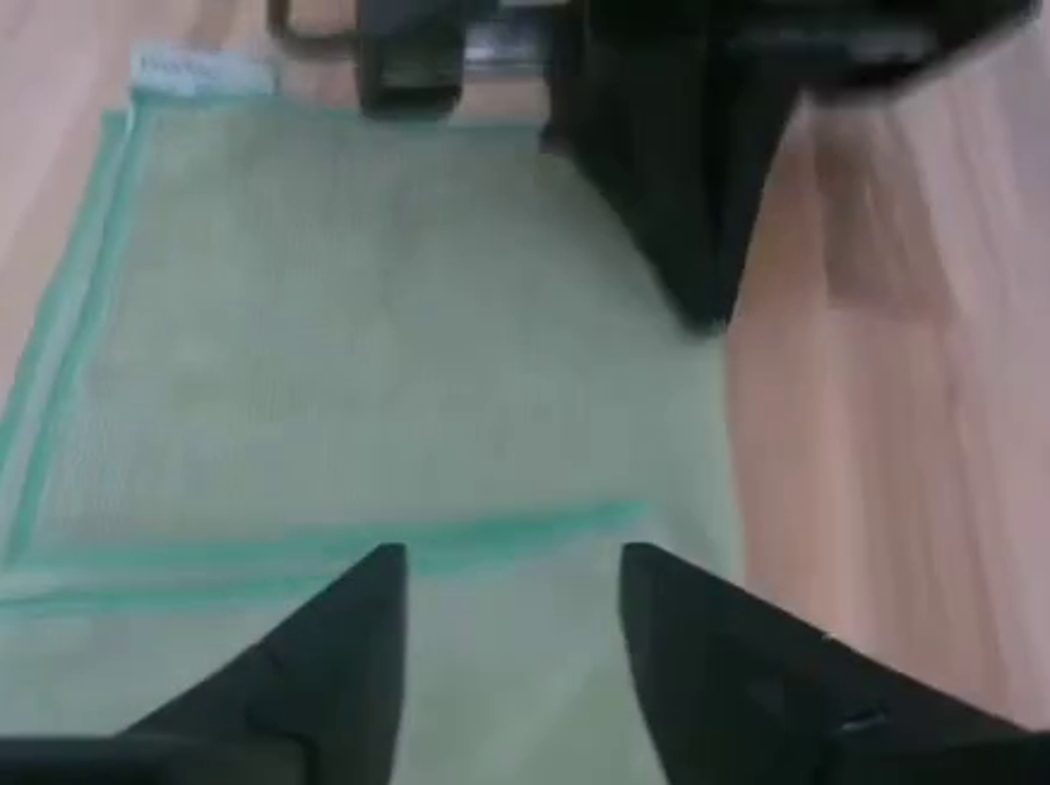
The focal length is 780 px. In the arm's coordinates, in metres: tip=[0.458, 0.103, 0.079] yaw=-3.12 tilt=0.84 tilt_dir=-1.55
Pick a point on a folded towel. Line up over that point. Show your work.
Folded towel: pixel (344, 361)
Going straight down, the gripper lands at: (483, 682)
Gap right in the picture ≈ -0.039 m
Gap up in the picture ≈ 0.092 m
Picture right, in the arm's axes = (cos(yaw), sin(yaw)) = (cos(-3.12), sin(-3.12)) = (-1.000, -0.022)
Picture up, in the arm's axes = (-sin(yaw), cos(yaw)) = (0.022, -1.000)
Move = gap right × picture right + gap up × picture up = -0.039 × (-1.000, -0.022) + 0.092 × (0.022, -1.000) = (0.041, -0.091) m
Goal = tip + move = (0.458, 0.103) + (0.041, -0.091) = (0.499, 0.012) m
Length of the move = √(0.041² + (-0.091)²) = 0.100 m
Lined up before moving (within 0.02 m)? 0.100 ≥ 0.02, so no
